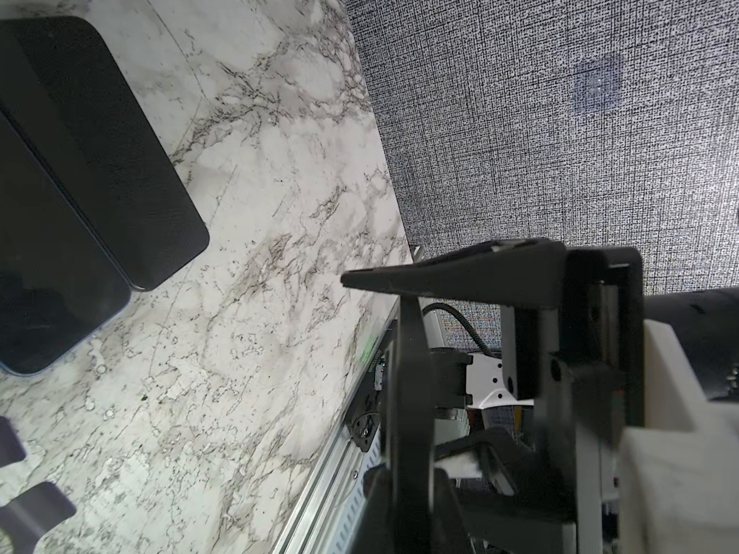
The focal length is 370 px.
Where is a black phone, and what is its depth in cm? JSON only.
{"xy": [45, 67], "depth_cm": 20.0}
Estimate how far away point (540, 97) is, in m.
0.58
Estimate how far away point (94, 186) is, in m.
0.22
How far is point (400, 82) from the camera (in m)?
0.63
